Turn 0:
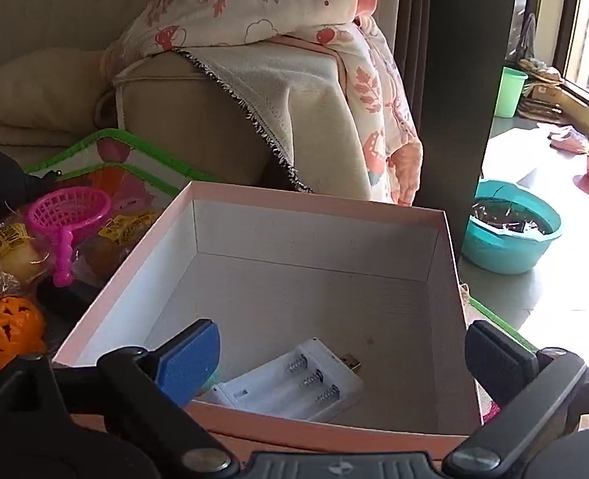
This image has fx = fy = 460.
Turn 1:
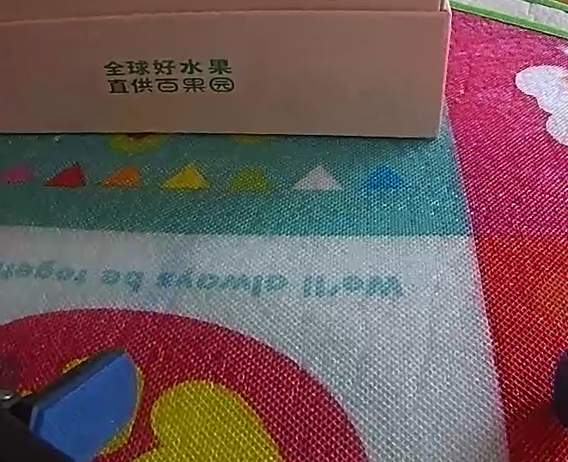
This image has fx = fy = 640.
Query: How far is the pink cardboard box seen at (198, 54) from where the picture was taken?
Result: The pink cardboard box seen at (198, 54) lies at roughly 0.221 m from the camera.
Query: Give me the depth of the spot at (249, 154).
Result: The depth of the spot at (249, 154) is 0.235 m.
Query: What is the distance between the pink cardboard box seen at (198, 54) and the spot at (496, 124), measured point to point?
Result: A straight line from the pink cardboard box seen at (198, 54) to the spot at (496, 124) would be 0.118 m long.
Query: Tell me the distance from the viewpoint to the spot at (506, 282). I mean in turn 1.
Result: The distance between the lens and the spot at (506, 282) is 0.178 m.
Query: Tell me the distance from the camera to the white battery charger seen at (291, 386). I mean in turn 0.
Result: Looking through the camera, the white battery charger seen at (291, 386) is about 0.261 m away.
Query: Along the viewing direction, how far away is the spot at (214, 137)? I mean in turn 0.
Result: The distance from the camera to the spot at (214, 137) is 0.480 m.
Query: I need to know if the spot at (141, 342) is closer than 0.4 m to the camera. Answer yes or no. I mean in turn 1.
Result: Yes.
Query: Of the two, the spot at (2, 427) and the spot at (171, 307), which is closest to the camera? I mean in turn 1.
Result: Of the spot at (171, 307) and the spot at (2, 427), the one nearer the lens is the spot at (2, 427).
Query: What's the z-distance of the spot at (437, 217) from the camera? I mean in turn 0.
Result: The picture puts the spot at (437, 217) at a depth of 0.324 m.
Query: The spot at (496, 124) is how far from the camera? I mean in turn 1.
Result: The estimated depth of the spot at (496, 124) from the camera is 0.240 m.
